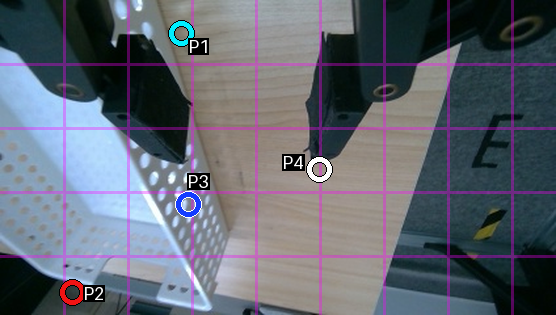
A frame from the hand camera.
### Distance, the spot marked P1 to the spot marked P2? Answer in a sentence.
The distance from the spot marked P1 to the spot marked P2 is 76.6 inches.

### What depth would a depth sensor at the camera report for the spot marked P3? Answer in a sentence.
The distance between the lens and the spot marked P3 is 8.6 inches.

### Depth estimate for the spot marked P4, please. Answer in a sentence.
The distance from the camera to the spot marked P4 is 9.2 inches.

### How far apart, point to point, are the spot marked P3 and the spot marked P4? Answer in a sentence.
The spot marked P3 and the spot marked P4 are 4.2 inches apart.

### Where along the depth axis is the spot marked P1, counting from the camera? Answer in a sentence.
In this image, the depth of the spot marked P1 is roughly 7.1 inches.

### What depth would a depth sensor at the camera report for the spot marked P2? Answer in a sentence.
From where the picture was taken, the spot marked P2 is about 61.7 inches away.

